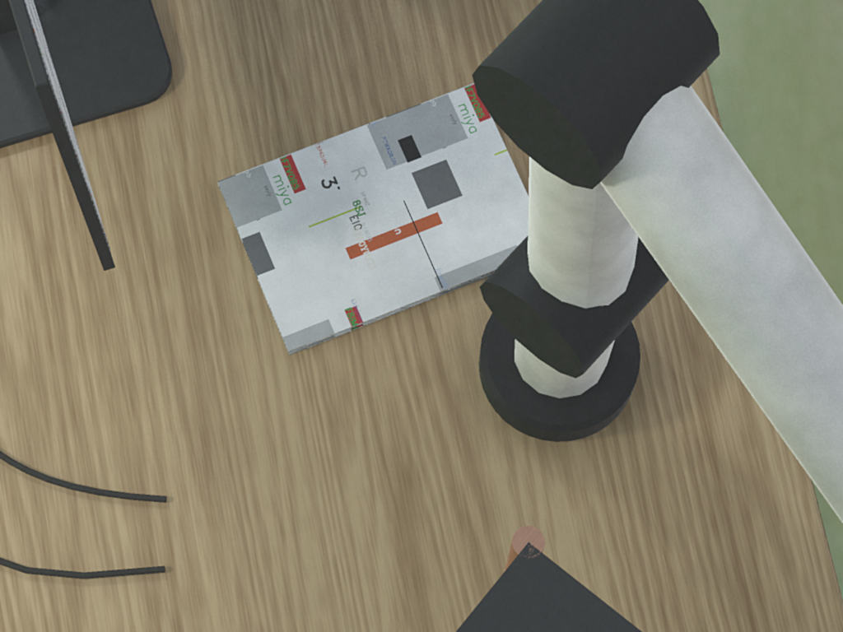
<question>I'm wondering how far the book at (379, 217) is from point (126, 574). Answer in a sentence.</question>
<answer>Going straight from point (126, 574) to the book at (379, 217) covers 0.31 meters.</answer>
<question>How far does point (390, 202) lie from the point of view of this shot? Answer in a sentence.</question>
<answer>Relative to the camera, point (390, 202) sits at a depth of 1.65 meters.</answer>
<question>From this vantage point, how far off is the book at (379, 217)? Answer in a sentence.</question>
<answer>The camera is separated from the book at (379, 217) by 1.64 meters.</answer>
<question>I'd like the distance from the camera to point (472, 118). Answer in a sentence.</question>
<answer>Measured from the camera, point (472, 118) is 1.67 meters away.</answer>
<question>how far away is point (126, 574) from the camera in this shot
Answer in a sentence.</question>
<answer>The depth of point (126, 574) is 1.57 meters.</answer>
